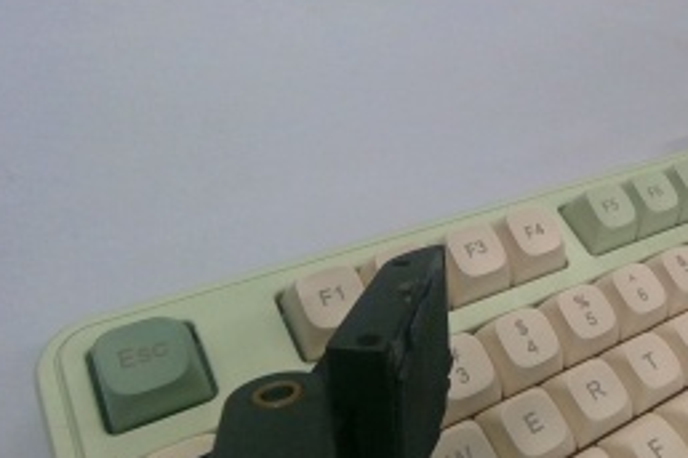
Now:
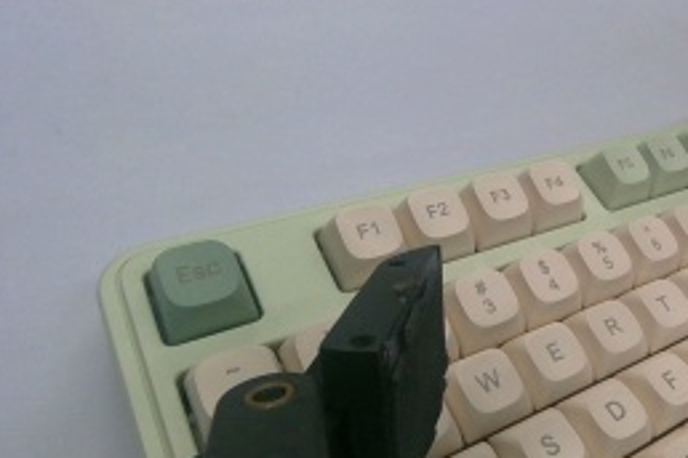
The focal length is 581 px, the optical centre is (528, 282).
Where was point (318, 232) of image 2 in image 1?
[280, 295]
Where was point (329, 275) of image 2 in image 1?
[291, 344]
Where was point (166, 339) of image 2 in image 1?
[109, 427]
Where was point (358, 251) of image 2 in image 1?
[320, 320]
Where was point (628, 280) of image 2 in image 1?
[612, 337]
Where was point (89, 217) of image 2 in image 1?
[41, 272]
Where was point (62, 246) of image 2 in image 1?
[10, 306]
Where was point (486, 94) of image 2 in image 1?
[468, 121]
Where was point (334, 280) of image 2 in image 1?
[297, 350]
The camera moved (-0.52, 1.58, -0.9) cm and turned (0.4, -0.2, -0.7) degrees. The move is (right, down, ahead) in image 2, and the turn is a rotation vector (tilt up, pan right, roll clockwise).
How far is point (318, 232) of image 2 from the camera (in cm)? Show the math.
In image 1: (280, 295)
Lens distortion: small
Corrected for the turn = (280, 295) rotated by (-0.4, 0.2, 0.7) degrees = (282, 296)
Disparity in y = 296 - 232 = 64 px
Pixels from centre = 296 - 282 = 14 px
Depth = (focal length * move down - pixels from centre * move ahead) / disparity = (581 * 1.58 - 14 * (-0.9)) / 64 = (917.98 - (-12.6)) / 64 = 930.58 / 64 = 14.5 cm
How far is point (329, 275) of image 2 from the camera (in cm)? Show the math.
In image 1: (291, 344)
Lens distortion: small
Corrected for the turn = (291, 344) rotated by (-0.4, 0.2, 0.7) degrees = (292, 345)
Disparity in y = 345 - 275 = 70 px
Pixels from centre = 345 - 282 = 63 px
Depth = (focal length * move down - pixels from centre * move ahead) / disparity = (581 * 1.58 - 63 * (-0.9)) / 70 = (917.98 - (-56.7)) / 70 = 974.68 / 70 = 13.9 cm
